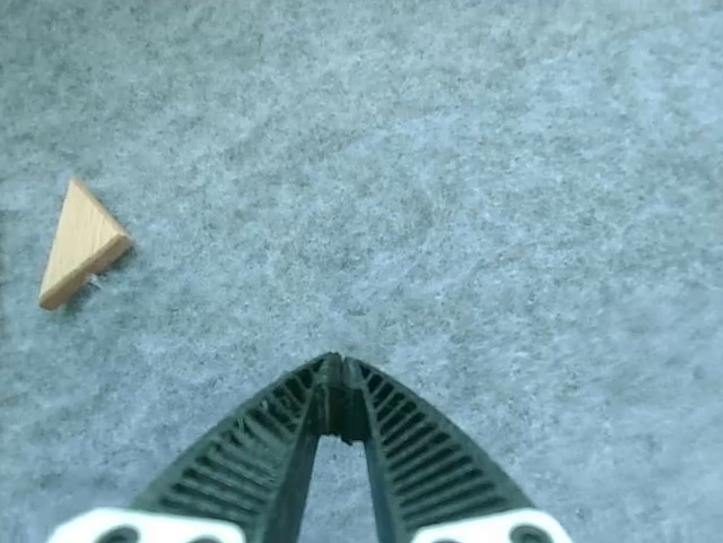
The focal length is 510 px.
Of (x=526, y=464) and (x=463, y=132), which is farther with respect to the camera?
(x=463, y=132)

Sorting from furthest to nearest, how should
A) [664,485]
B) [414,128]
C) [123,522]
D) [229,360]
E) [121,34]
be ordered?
[121,34], [414,128], [229,360], [664,485], [123,522]

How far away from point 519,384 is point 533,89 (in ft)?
0.335

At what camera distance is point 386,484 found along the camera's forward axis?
0.281 ft

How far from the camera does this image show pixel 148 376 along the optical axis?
0.527ft

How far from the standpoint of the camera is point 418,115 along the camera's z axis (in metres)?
0.181

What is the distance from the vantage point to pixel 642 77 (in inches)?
6.89

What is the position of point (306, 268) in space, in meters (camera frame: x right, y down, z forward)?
(-0.022, -0.001, 0.167)

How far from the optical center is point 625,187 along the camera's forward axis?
0.533ft

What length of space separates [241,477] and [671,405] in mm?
119

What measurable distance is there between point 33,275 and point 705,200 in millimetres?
224

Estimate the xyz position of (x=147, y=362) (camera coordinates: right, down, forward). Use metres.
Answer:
(-0.072, 0.029, 0.162)

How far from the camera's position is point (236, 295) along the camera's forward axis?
0.546ft

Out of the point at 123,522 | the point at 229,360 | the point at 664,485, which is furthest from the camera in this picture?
the point at 229,360

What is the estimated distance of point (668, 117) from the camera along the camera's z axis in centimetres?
16.9

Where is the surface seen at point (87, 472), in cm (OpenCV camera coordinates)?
(-8.6, 6.0, 15.3)

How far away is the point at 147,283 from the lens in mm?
172

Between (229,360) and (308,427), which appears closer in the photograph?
(308,427)

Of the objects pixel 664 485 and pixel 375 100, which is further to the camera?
pixel 375 100

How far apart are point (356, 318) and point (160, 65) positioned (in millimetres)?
134

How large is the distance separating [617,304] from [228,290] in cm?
12.1

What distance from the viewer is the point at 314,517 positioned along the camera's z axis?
0.465 ft
